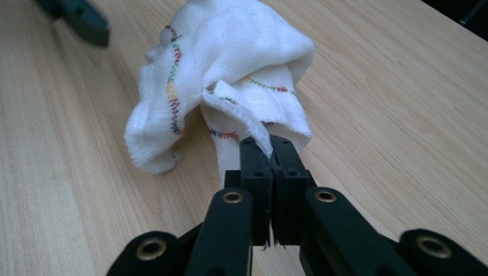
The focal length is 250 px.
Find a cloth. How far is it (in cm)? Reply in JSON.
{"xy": [230, 58], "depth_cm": 12.6}
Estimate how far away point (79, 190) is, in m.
0.150
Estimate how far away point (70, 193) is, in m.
0.148
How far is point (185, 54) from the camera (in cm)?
12.4
